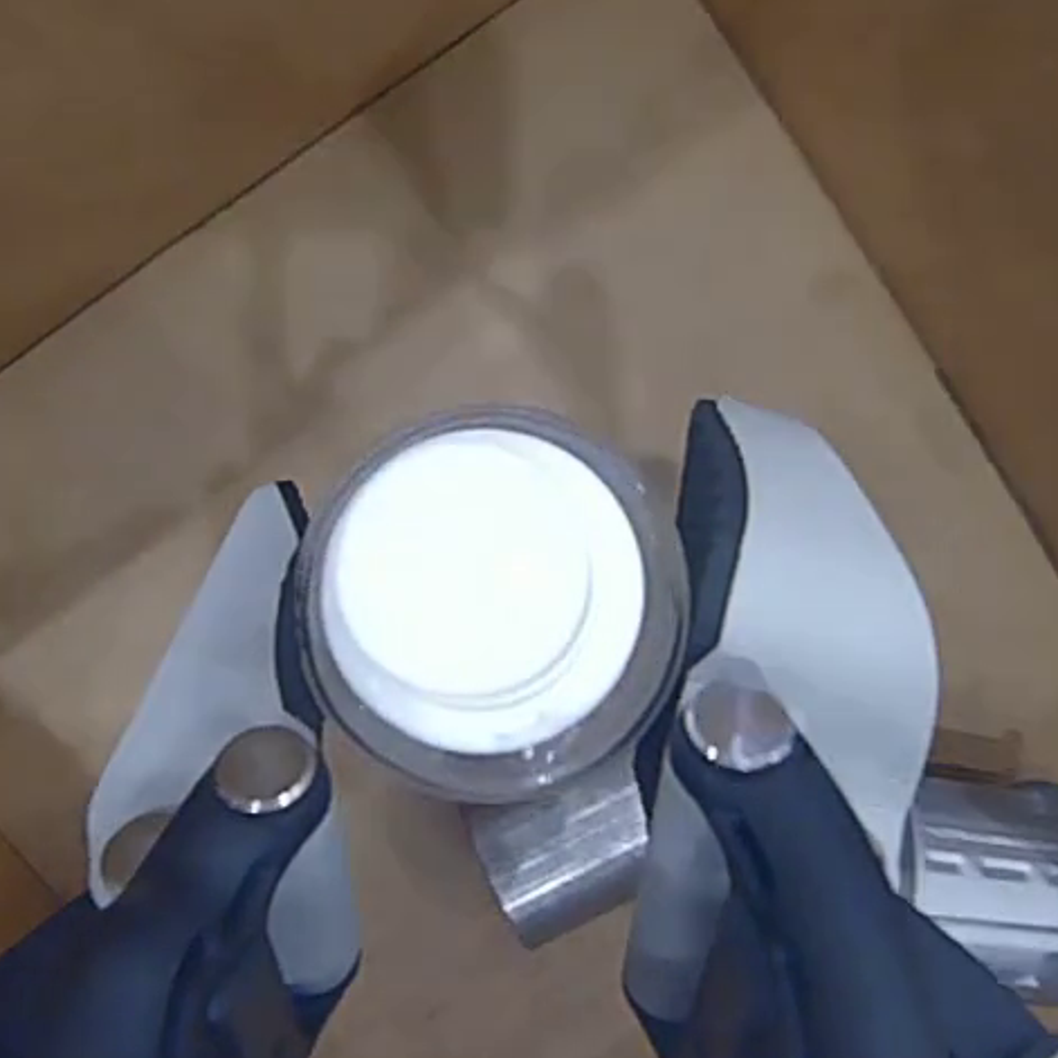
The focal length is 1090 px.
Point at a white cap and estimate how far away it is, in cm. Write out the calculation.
Position in the image: (481, 589)
Edges: (409, 736), (554, 445)
Size in the image = sqrt((554 - 409)^2 + (736 - 445)^2) = 325 px
True size ≈ 3.0 cm
Depth = focal length * true size / size in the image = 1090 * 3.0 / 325 = 10.1 cm
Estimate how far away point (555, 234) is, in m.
0.227
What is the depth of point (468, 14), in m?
0.201
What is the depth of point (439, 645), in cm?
9.9
